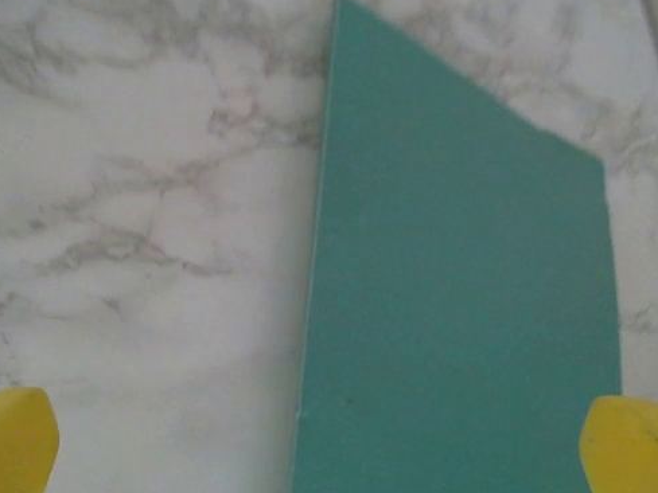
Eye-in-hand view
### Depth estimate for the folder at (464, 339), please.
That's 26.9 centimetres.

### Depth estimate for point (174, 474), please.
That's 17.7 centimetres.

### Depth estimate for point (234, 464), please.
That's 18.9 centimetres.

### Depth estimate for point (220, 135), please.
That's 21.5 centimetres.

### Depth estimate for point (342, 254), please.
That's 23.1 centimetres.

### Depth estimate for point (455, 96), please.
That's 30.0 centimetres.

